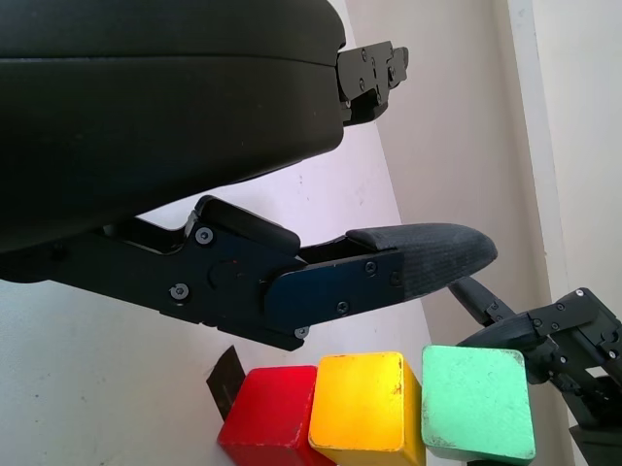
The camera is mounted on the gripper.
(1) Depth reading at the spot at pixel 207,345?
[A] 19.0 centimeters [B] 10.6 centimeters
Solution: [A] 19.0 centimeters
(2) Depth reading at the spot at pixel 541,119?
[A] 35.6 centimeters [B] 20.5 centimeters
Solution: [A] 35.6 centimeters
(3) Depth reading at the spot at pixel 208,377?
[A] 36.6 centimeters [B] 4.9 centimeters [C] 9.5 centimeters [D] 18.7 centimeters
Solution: [D] 18.7 centimeters
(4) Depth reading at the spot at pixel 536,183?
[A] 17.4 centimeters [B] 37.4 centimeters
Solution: [B] 37.4 centimeters
